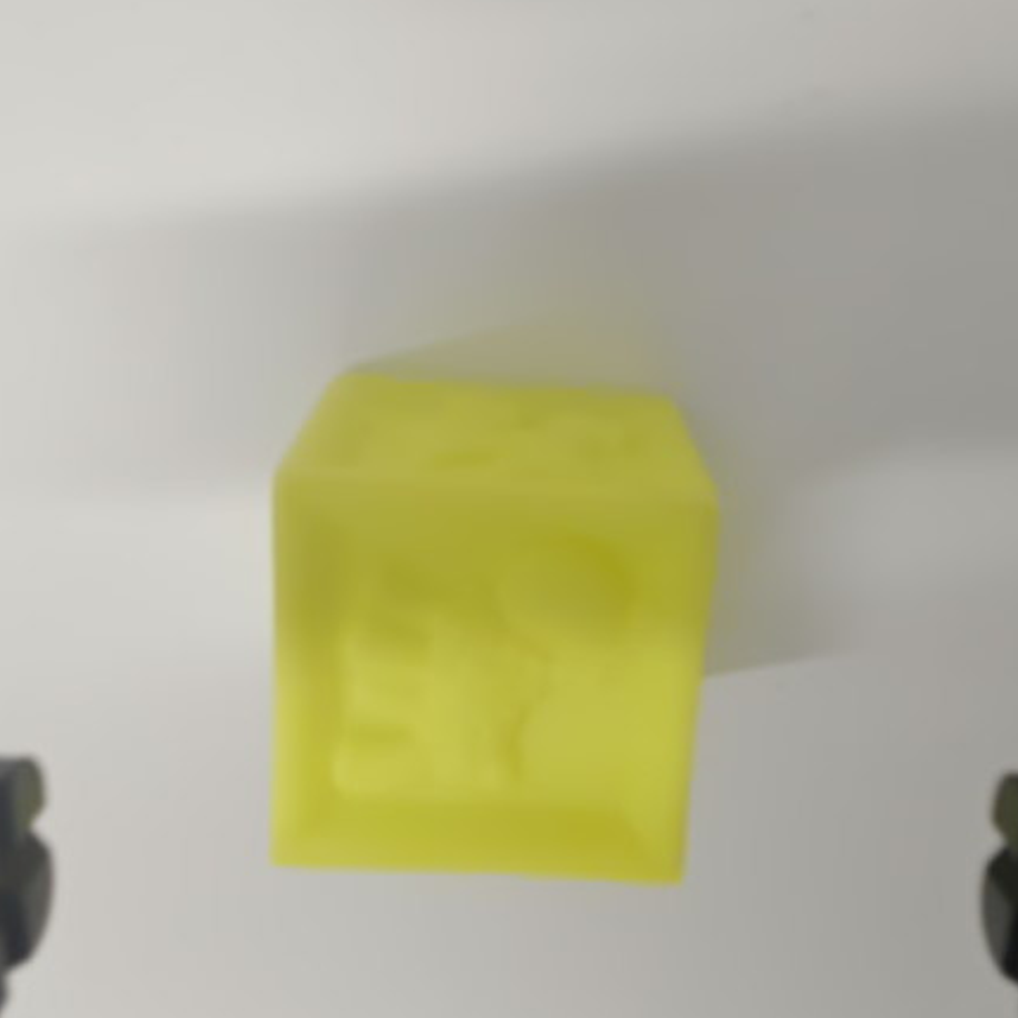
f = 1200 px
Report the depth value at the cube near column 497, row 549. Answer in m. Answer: Estimated at 0.148 meters.
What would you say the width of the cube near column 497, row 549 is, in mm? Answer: roughly 53 millimeters
